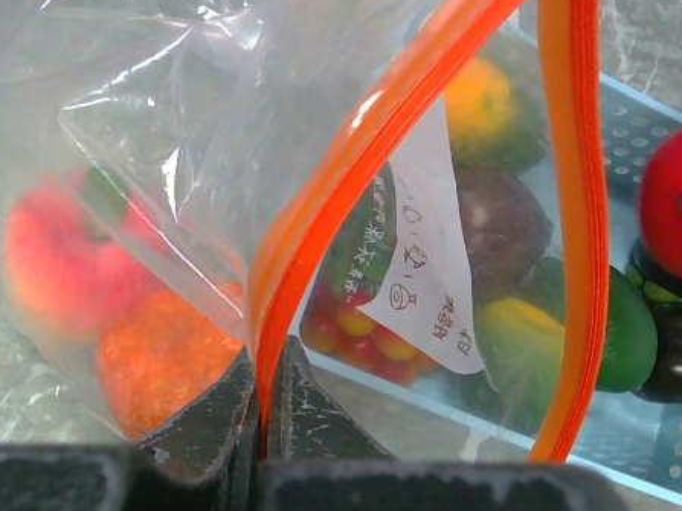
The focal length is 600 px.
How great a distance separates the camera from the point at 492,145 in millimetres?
341

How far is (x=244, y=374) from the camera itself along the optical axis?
12.5cm

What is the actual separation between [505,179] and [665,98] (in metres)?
0.21

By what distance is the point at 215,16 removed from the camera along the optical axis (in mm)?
381

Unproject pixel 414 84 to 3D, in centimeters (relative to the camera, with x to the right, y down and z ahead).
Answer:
(1.3, -3.0, 10.6)

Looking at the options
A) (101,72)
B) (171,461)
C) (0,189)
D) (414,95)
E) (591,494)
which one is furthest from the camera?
(101,72)

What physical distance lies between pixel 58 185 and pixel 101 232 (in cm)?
4.0

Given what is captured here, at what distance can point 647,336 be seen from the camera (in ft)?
1.15

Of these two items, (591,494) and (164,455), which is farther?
(164,455)

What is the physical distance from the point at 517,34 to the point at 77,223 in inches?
10.44

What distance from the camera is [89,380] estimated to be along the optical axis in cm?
29.7

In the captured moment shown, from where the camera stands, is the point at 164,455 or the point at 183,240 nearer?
the point at 164,455

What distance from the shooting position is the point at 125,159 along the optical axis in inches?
13.64

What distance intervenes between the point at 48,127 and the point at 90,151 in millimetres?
28

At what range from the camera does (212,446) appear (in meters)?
0.09

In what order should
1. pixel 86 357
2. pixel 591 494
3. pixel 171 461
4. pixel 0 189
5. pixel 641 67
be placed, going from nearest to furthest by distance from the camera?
pixel 591 494, pixel 171 461, pixel 86 357, pixel 0 189, pixel 641 67

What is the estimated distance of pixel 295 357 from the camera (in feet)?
0.42

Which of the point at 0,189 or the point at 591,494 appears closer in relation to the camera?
the point at 591,494

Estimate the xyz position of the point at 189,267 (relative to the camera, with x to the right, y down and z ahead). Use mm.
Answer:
(-80, 7, 312)

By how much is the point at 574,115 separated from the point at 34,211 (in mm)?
287

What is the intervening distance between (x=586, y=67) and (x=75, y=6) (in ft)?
1.09

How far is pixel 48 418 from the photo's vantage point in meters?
0.31

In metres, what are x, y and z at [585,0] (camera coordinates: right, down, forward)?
(0.045, -0.047, 0.115)
